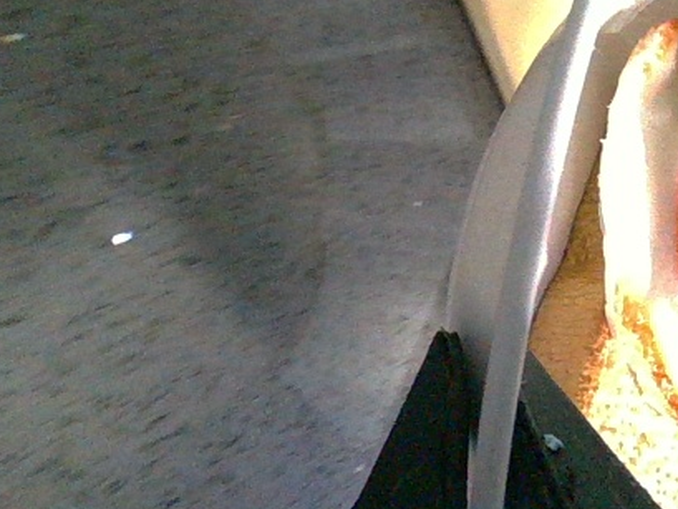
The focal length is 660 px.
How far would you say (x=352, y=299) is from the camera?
21.7 cm

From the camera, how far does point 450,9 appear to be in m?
0.236

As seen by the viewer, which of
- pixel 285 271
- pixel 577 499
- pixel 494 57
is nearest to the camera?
pixel 577 499

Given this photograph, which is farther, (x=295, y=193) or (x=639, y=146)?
(x=295, y=193)

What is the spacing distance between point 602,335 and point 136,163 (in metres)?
0.106

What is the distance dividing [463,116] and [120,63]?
143 millimetres

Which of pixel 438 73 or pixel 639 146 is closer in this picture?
pixel 639 146

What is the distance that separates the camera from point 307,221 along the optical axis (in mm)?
197

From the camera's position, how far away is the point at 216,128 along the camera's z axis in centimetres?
16.7

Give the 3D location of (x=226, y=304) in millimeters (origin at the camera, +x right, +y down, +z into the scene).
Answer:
(-29, 13, 177)

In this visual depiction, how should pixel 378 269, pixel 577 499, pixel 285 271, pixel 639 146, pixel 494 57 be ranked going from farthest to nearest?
pixel 494 57, pixel 378 269, pixel 285 271, pixel 639 146, pixel 577 499

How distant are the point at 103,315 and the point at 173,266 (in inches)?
0.78

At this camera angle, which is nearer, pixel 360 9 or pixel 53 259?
pixel 53 259

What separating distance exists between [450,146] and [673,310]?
13.2 cm

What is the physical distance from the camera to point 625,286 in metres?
0.125

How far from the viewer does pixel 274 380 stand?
7.65 inches

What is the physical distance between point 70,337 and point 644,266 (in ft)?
0.391

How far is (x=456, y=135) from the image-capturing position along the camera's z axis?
251mm

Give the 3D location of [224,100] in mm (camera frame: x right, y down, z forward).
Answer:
(-28, -39, 168)

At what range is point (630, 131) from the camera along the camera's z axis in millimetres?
127

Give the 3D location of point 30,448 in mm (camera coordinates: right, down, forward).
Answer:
(-62, 39, 142)

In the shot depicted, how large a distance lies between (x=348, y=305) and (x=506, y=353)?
0.143 meters

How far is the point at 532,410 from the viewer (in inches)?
3.15
